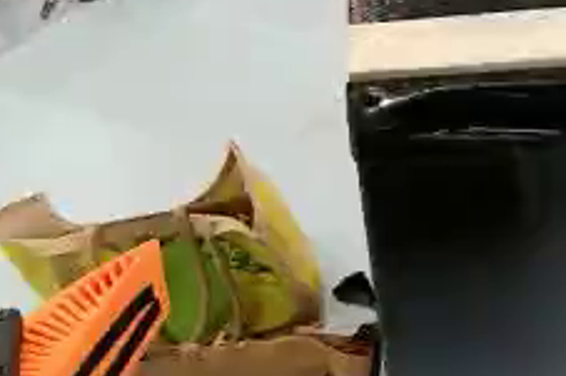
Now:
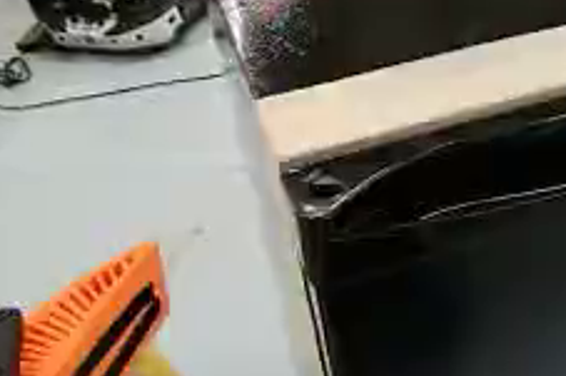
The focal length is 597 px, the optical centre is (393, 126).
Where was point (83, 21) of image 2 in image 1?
out of view
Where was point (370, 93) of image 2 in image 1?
[428, 35]
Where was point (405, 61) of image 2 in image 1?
[454, 14]
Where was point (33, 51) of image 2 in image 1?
out of view
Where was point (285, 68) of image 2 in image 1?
[376, 1]
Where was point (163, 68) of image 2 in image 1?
out of view
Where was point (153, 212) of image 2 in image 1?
[299, 84]
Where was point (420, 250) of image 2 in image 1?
[432, 153]
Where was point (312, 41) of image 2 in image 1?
out of view
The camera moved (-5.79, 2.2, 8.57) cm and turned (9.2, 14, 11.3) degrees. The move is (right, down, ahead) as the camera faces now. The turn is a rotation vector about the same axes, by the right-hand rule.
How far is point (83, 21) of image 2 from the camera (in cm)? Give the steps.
Same point in image 1: out of view, so can't triangulate
Depth by eye ~ 211.1 cm
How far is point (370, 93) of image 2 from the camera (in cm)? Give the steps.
Same point in image 1: (428, 35)
Lens distortion: small
Without the rotation = (428, 35) rotated by (-9.2, -14, -11.3) degrees = (273, 140)
Disparity in x = 273 - 370 = -97 px
Pixels from centre = 273 - 393 = -120 px
Depth = (focal length * move right - pixels from centre * move ahead) / disparity = (597 * (-5.79) - (-120) * 8.57) / (-97) = (-3456.63 - (-1028.4)) / (-97) = -2428.23 / (-97) = 25.0 cm
